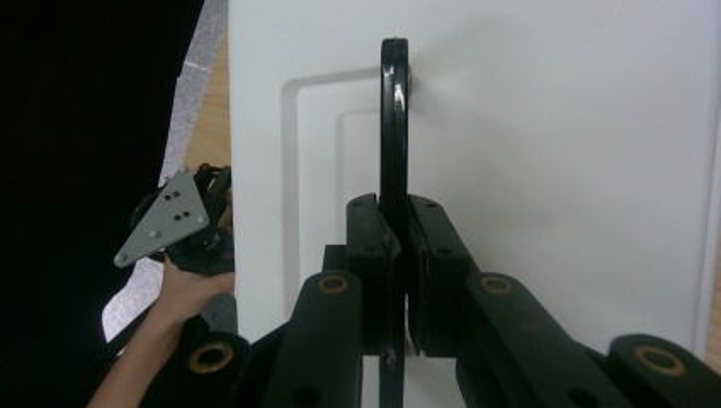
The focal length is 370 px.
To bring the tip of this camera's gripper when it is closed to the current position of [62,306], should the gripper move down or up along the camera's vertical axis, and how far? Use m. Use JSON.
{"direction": "down", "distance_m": 0.292}

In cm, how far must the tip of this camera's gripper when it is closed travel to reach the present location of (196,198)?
23.8

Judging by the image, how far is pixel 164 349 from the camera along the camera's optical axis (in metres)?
0.41

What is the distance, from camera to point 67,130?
0.90 m

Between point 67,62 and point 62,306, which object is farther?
point 62,306

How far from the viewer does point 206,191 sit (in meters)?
0.37

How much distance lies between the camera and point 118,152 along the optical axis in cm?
102.8

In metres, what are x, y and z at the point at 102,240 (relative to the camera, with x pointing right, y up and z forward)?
(-0.760, -0.109, 1.085)

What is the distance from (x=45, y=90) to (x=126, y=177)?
0.978 ft

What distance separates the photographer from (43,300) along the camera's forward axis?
3.285ft

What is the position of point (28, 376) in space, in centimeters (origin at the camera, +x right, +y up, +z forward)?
(-94.4, -49.3, 104.8)

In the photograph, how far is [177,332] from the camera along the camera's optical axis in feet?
1.34

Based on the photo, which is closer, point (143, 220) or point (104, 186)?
point (143, 220)

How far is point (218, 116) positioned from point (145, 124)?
0.79 metres

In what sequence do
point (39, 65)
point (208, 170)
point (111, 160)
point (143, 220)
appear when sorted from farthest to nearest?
point (111, 160) > point (39, 65) > point (208, 170) > point (143, 220)

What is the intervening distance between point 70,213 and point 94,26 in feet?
1.58

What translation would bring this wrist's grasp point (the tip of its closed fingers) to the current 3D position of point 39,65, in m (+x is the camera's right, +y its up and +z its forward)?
(-0.725, 0.316, 0.710)

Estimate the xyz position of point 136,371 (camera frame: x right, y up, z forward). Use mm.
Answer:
(-252, -190, 415)

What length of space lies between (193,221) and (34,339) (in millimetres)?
1126

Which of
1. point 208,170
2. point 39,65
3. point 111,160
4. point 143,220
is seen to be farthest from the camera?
point 111,160

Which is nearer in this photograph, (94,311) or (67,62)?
(67,62)

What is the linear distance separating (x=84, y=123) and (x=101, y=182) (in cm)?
17.0

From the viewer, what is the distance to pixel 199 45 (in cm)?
118.1

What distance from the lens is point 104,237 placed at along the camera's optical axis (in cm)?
108.9

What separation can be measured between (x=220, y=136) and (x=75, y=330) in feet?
3.60

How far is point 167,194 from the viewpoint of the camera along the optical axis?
0.30 meters
